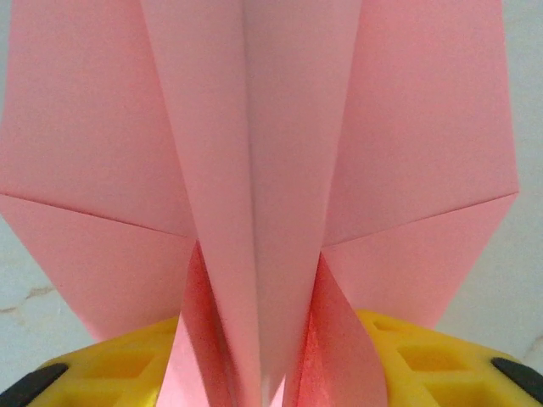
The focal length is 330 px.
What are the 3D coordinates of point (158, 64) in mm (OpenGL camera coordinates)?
(-26, 32, -76)

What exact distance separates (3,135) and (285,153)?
0.222ft

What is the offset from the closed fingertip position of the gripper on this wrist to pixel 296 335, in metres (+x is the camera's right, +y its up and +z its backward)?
(0.005, 0.001, 0.007)

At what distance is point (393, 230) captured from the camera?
0.294ft

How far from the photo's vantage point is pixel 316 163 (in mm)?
80

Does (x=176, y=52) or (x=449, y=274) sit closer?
(x=176, y=52)

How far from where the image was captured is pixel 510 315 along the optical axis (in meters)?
0.093

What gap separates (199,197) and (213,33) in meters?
0.036

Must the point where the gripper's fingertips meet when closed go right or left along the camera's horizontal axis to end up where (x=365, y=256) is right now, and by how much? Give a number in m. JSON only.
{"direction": "right", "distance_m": 0.024}

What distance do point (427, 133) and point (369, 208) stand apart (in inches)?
0.96

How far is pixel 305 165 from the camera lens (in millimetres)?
78

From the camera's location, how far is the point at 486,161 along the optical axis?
0.089 metres

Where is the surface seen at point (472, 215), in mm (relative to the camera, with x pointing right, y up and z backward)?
(55, -4, -92)

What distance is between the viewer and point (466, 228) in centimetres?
9.2

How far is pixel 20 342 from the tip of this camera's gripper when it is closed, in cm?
7.3

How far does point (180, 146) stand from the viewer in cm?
7.9

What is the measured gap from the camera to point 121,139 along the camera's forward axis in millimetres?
82

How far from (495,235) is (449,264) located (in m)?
0.014

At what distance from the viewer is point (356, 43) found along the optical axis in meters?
0.080

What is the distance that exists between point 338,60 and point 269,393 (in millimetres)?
86

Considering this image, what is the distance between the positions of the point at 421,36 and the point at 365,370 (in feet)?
0.258

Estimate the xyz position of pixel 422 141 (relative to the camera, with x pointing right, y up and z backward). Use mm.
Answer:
(39, 16, -86)
